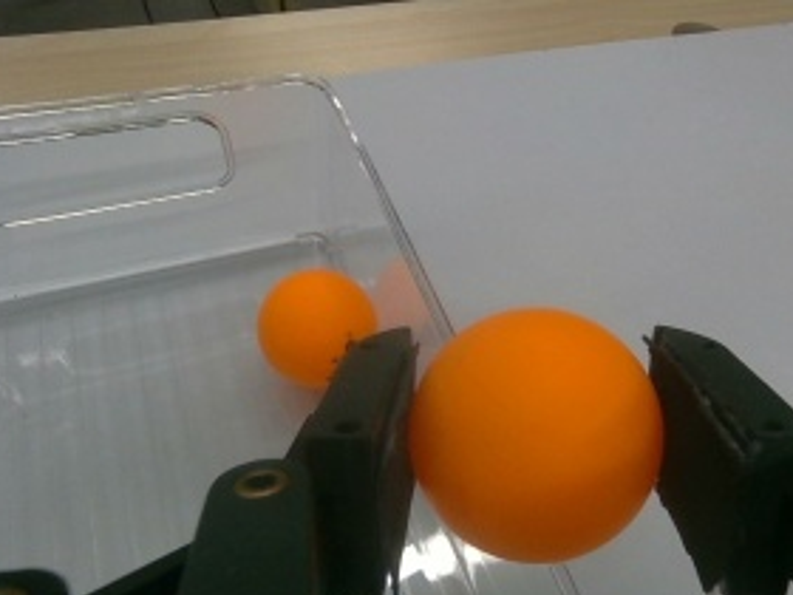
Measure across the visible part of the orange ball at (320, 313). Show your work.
Real size: about 3.8 cm
Edges: (273, 366), (350, 280)
Size in pixels = sqrt((350 - 273)^2 + (366 - 280)^2) = 115 px
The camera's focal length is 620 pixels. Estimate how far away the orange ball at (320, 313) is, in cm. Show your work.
Depth = focal length * real size / size in pixels = 620 * 3.8 / 115 = 20.5 cm
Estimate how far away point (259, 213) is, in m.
0.251
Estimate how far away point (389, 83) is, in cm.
33.4
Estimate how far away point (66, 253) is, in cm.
23.4
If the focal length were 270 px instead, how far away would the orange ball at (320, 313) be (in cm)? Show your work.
Depth = focal length * real size / size in pixels = 270 * 3.8 / 115 = 8.9 cm
